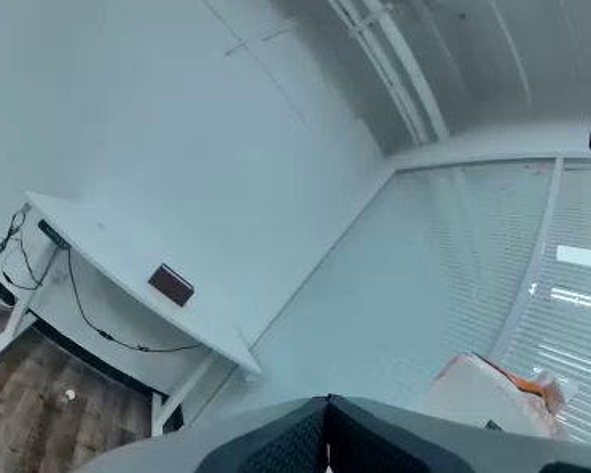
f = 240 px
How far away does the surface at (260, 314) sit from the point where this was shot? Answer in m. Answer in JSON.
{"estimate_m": 1.817}
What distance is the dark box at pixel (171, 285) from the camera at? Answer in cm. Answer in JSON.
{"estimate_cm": 112.2}
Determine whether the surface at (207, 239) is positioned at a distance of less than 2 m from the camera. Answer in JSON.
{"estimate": true}
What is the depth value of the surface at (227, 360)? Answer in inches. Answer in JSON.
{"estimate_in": 56.4}
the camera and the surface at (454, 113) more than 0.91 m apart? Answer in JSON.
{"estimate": true}
